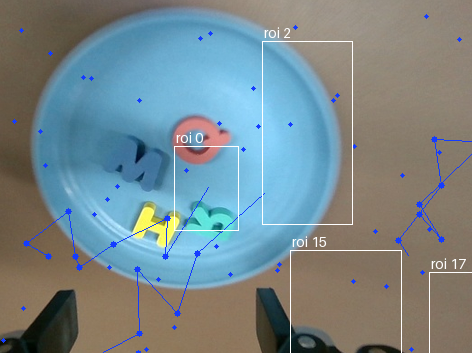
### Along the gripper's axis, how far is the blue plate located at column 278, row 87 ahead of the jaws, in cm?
6.4 centimetres

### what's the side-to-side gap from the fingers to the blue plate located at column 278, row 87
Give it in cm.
right by 6.6 centimetres

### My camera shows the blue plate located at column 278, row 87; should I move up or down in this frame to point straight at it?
up

